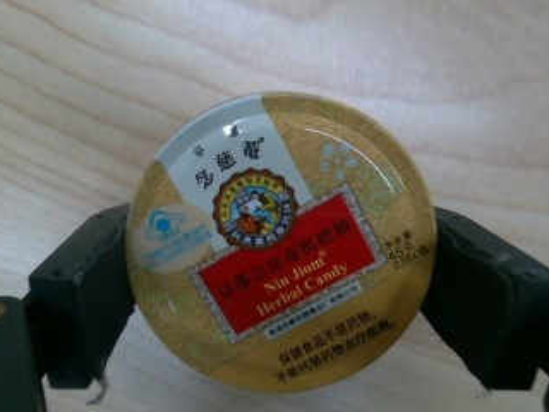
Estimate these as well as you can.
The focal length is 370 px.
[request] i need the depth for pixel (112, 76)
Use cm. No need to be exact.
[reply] 9 cm
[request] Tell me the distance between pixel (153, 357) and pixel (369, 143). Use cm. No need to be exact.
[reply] 9 cm
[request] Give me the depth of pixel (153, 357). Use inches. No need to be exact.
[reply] 4 in
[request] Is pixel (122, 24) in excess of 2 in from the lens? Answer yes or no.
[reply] yes
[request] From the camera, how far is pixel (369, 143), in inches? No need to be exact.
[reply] 3 in
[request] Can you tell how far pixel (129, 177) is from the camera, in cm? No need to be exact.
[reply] 10 cm
